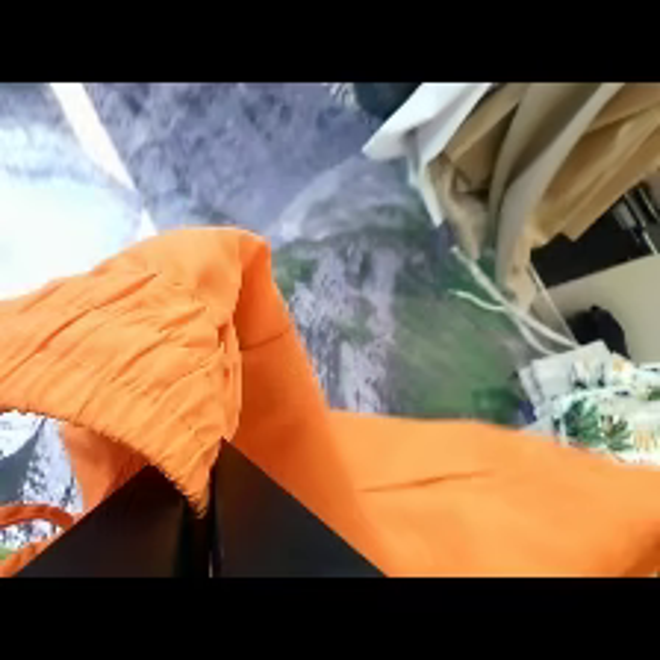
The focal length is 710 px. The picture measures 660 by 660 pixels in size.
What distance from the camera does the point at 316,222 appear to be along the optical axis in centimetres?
72.9

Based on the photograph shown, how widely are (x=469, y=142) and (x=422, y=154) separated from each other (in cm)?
4.5

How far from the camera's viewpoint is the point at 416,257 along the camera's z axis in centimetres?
80.7

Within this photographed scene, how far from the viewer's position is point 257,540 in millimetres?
109

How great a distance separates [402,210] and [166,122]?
0.298m

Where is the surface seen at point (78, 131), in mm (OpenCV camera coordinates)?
(-191, -176, 593)

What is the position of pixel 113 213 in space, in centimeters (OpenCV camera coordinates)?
(-15.8, -10.5, 58.2)

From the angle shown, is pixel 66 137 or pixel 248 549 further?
pixel 66 137

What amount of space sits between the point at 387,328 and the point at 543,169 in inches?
8.52

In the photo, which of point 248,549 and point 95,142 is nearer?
point 248,549

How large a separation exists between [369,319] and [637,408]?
0.283m

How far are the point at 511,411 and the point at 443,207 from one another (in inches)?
9.63

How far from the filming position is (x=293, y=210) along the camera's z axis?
2.343ft

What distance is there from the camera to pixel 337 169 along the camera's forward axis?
0.780 metres

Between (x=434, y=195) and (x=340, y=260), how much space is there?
116 millimetres

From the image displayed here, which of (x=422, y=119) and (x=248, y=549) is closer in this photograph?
(x=248, y=549)

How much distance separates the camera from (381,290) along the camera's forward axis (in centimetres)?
75.0

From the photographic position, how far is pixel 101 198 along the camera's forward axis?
58.0 cm

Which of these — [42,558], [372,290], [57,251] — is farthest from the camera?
[372,290]

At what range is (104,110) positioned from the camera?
0.619 m

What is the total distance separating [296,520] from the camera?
117 millimetres

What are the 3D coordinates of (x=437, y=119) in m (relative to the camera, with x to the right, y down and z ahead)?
(0.119, -0.201, 0.642)

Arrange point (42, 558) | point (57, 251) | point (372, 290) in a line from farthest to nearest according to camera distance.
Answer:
point (372, 290), point (57, 251), point (42, 558)
